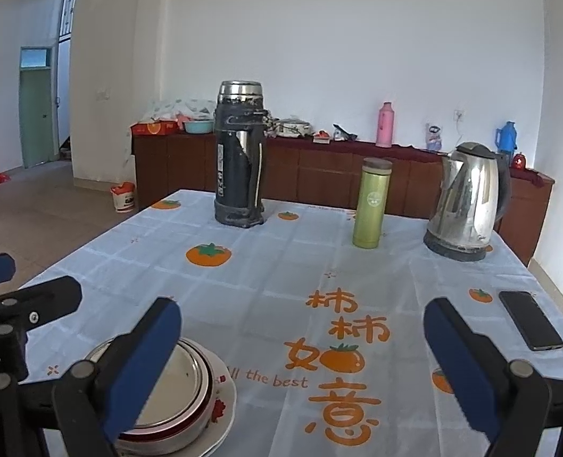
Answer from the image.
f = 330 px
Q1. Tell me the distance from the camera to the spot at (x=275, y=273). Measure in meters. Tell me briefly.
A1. Roughly 0.57 meters.

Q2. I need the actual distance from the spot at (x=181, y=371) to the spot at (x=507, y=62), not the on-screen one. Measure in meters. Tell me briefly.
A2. ~2.97 meters

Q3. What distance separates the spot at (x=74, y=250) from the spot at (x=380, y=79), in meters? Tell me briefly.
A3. Around 2.82 meters.

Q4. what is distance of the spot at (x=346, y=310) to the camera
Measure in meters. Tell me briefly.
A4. I'd say 0.48 meters.

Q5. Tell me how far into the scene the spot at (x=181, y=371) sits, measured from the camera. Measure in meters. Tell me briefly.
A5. Around 0.27 meters.

